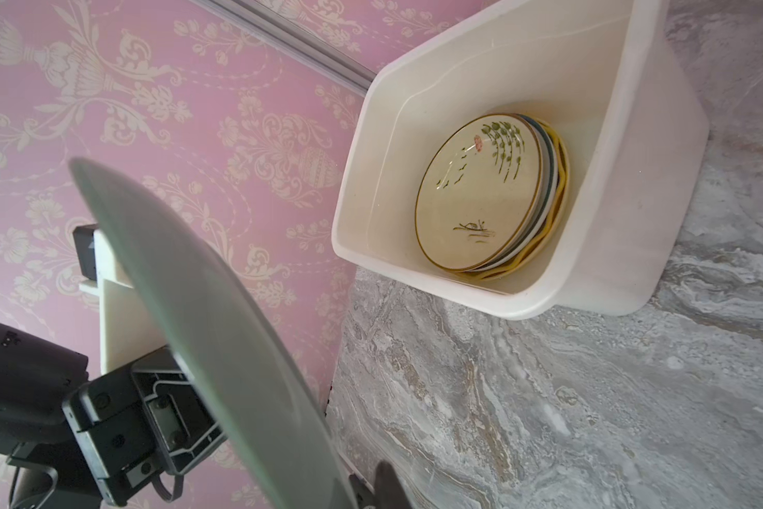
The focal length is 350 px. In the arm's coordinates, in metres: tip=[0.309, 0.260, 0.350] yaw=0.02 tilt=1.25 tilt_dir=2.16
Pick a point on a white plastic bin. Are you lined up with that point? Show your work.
White plastic bin: pixel (564, 55)
Where the gripper would land if it went straight down: (732, 470)
Error right in the picture ≈ 0.034 m (as if seen from straight overhead; perspective puts the point's pixel left of the landing spot)
Error up in the picture ≈ 0.304 m
Picture right, in the arm's axes = (cos(yaw), sin(yaw)) = (cos(0.02), sin(0.02)) = (1.000, 0.020)
Picture up, in the arm's axes = (-sin(yaw), cos(yaw)) = (-0.020, 1.000)
Move = error right · picture right + error up · picture up = 0.034 · (1.000, 0.020) + 0.304 · (-0.020, 1.000) = (0.028, 0.305) m
Goal = tip + move = (0.309, 0.260) + (0.028, 0.305) = (0.337, 0.565) m
Distance to move = √(0.028² + 0.305²) = 0.306 m
Lined up (within 0.02 m)? 0.306 ≥ 0.02, so no
